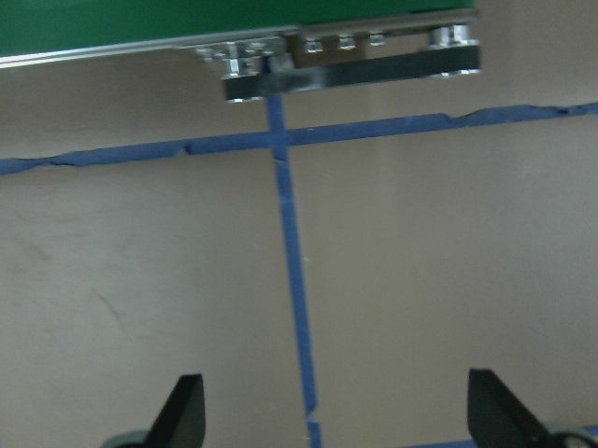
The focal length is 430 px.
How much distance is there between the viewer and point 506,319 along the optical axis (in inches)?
11.98

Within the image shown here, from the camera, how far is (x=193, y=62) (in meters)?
0.257

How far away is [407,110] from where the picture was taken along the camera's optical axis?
267 mm

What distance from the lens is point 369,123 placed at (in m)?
0.268

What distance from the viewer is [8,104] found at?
261mm

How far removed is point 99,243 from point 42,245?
0.038m

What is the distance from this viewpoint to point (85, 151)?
26.9cm

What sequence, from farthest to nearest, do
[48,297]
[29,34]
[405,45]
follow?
1. [48,297]
2. [405,45]
3. [29,34]

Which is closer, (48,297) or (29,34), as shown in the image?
(29,34)

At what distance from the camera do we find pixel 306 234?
28.6 centimetres

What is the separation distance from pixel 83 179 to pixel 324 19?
0.182m

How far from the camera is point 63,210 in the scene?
278mm

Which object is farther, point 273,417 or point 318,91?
point 273,417

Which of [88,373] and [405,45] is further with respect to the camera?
[88,373]

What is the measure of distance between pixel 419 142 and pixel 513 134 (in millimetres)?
60

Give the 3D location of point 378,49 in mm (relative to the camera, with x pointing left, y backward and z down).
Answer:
(-46, -259, -104)

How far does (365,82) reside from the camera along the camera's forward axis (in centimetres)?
20.8

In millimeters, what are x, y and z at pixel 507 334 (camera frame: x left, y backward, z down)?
(-146, -307, 79)

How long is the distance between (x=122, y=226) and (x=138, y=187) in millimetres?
29

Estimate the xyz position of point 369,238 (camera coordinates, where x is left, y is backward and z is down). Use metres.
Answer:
(-0.044, -0.287, 0.010)

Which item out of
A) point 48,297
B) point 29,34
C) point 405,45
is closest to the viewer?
point 29,34

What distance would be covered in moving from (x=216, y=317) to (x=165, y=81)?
0.517 feet

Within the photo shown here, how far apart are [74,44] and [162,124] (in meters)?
0.081
